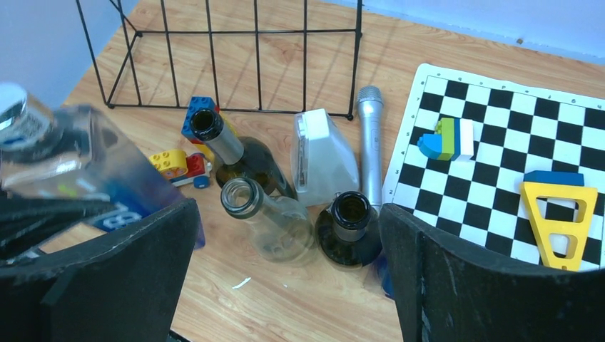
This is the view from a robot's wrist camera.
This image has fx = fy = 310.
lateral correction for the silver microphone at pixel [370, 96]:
Right.
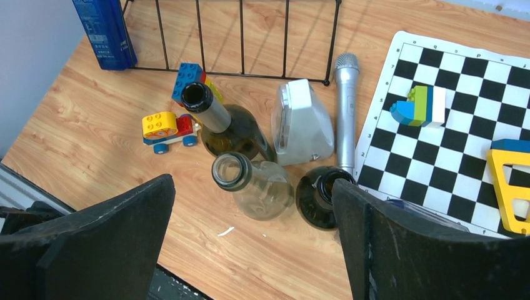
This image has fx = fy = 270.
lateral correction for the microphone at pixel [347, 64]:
Right.
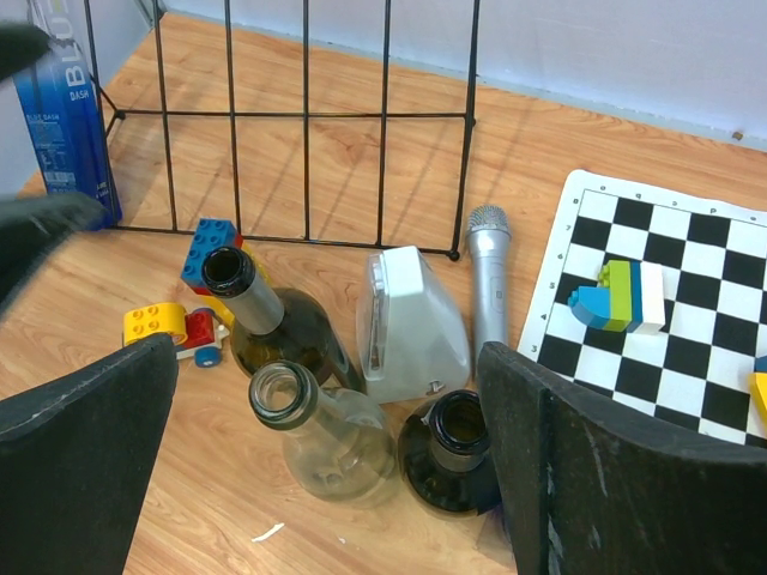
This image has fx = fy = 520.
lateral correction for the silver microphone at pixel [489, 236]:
Right.
